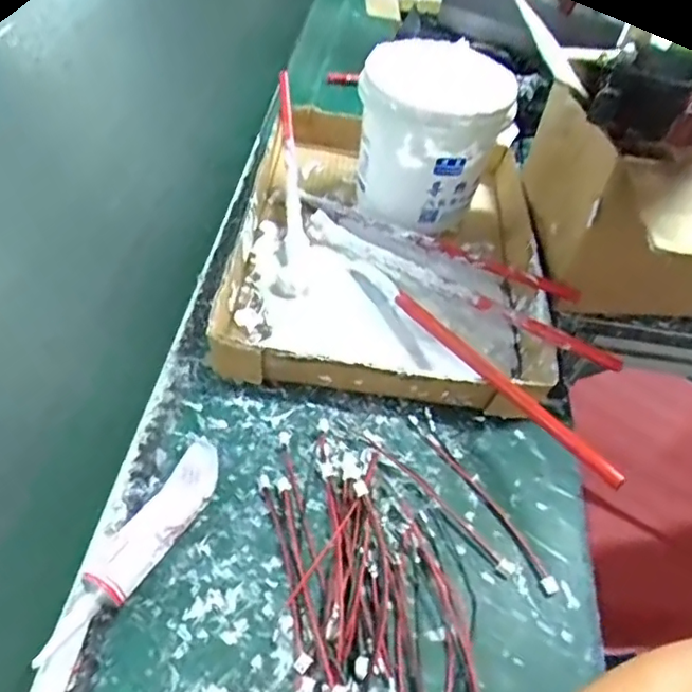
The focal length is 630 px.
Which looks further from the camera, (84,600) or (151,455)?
(151,455)

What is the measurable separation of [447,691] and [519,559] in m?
0.086

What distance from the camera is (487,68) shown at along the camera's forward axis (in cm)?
55.5

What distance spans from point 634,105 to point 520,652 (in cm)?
33.3

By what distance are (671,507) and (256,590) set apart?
92.7cm

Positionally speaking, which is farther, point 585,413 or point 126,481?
point 585,413

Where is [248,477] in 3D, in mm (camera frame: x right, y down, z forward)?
(-60, 81, 390)

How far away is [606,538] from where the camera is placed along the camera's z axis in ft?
2.868

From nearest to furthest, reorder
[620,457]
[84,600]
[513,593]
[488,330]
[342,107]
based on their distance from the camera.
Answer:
[84,600]
[513,593]
[488,330]
[342,107]
[620,457]

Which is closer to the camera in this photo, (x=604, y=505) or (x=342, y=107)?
(x=342, y=107)

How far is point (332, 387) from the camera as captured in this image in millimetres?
437

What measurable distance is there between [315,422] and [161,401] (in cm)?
10.5

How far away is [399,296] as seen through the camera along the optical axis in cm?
48.4

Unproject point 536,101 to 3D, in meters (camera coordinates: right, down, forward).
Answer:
(0.212, -0.272, 0.704)

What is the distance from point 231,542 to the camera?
1.191 ft

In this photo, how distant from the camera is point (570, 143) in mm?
520

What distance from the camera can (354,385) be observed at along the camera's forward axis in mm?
433

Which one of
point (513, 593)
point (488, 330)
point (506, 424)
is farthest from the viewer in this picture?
point (488, 330)

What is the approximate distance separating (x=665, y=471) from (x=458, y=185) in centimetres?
71.8

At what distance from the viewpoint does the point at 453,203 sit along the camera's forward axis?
0.559m

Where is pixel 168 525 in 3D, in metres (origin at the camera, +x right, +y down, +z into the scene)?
(-0.097, 0.098, 0.348)

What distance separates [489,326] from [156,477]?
0.270m

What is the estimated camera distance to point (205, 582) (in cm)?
34.7
